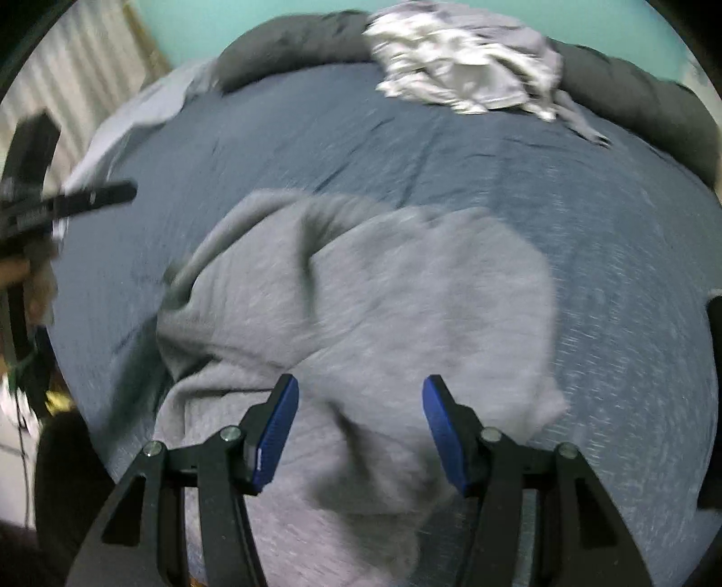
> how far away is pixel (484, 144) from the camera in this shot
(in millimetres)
337 mm.
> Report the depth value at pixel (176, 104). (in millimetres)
744 mm.
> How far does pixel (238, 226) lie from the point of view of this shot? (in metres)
0.228 m.
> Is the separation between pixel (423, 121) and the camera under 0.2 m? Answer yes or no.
No.
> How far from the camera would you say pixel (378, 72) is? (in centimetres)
53.9 cm.
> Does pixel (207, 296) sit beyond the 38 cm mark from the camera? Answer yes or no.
No.
